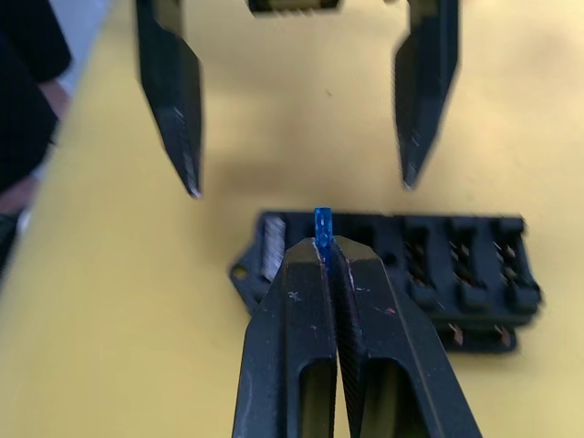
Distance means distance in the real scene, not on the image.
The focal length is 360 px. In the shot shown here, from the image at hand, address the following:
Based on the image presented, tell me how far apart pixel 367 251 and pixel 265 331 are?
1.31 inches

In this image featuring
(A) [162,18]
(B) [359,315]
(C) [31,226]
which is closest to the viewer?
(B) [359,315]

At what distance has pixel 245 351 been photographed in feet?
0.20

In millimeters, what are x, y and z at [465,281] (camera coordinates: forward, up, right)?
(116, -20, 56)

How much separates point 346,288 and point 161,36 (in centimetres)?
9.4

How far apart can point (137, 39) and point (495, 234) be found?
0.13 meters

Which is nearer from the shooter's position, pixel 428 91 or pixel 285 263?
pixel 285 263

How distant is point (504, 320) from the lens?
0.11 m

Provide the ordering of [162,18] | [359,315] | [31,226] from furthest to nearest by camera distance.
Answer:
[31,226] → [162,18] → [359,315]

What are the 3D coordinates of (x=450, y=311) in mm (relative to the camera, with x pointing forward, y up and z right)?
(111, -28, 49)

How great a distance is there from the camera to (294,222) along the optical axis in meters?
0.13

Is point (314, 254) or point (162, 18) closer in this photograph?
point (314, 254)

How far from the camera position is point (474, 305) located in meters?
0.11

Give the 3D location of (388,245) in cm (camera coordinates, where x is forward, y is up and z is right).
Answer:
(12.0, -0.8, 3.2)

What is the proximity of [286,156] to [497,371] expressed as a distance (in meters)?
0.11

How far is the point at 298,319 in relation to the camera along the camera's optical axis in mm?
63

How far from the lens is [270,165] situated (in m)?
0.16

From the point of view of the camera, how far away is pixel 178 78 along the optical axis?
0.11m

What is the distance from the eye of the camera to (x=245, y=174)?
0.507 ft

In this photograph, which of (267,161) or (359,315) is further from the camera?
(267,161)

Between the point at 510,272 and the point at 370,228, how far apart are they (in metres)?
0.05

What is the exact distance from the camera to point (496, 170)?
0.15 m

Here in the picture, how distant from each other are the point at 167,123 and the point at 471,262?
107 mm
